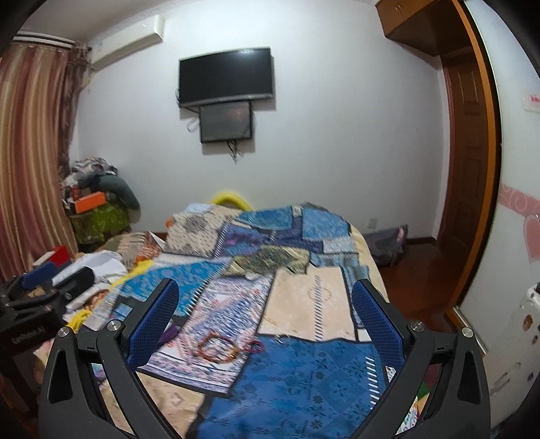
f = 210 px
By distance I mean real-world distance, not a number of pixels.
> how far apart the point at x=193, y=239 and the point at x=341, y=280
54.5 centimeters
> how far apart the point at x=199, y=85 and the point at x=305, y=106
81.7 centimeters
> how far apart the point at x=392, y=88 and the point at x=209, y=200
186.5 centimeters
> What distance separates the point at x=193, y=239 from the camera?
76.0 centimeters
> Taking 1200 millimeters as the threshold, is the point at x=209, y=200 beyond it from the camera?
Yep
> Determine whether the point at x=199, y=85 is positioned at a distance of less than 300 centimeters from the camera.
Yep
